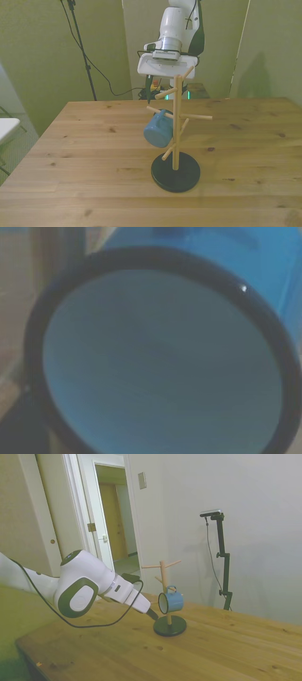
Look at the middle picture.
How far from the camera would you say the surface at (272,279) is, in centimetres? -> Estimated at 19.5cm.
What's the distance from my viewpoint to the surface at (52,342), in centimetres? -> The depth is 21.6cm.
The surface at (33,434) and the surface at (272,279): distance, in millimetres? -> About 219mm, straight-line.
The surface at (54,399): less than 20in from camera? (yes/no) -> Yes.
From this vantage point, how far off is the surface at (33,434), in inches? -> The camera is 14.7in from the surface at (33,434).
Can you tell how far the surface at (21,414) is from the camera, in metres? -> Somewhere near 0.385m.
